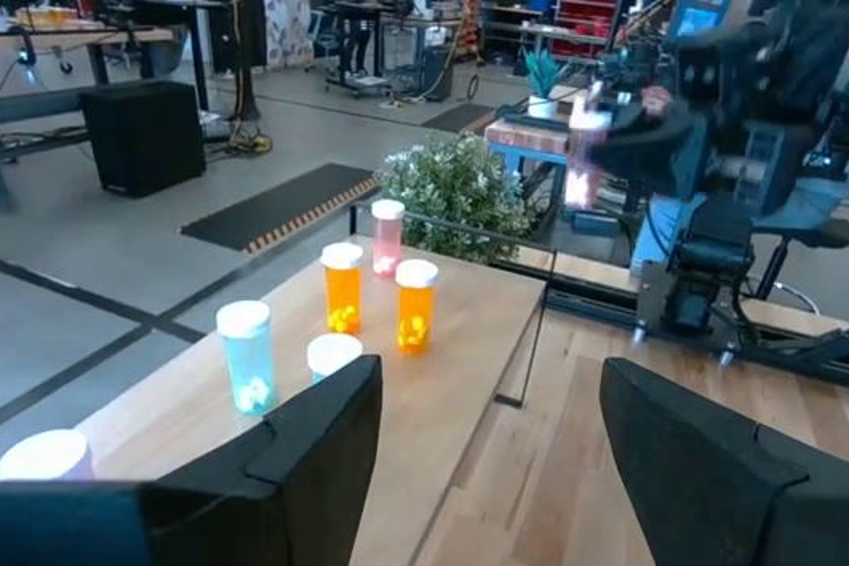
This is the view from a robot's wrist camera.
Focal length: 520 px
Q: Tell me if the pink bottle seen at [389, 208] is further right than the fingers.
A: No
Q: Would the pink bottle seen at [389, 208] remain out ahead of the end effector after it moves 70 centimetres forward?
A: No
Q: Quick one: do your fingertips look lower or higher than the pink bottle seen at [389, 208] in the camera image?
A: Lower
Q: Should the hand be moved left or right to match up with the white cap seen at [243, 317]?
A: Left
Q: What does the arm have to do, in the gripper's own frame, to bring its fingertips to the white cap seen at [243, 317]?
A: Left 12.3 centimetres, down 5.1 centimetres, forward 15.8 centimetres
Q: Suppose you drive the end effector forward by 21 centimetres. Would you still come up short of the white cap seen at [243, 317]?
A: No
